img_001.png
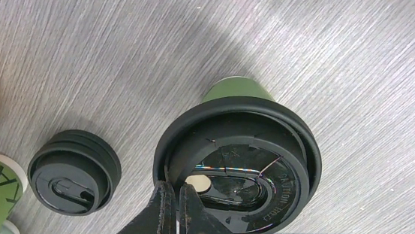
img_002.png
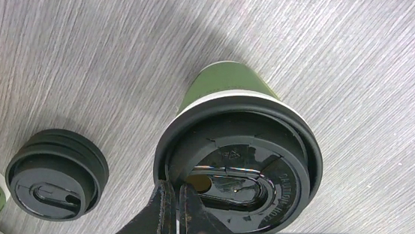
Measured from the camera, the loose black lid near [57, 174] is twenty-six centimetres away.
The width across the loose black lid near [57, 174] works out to eight centimetres.
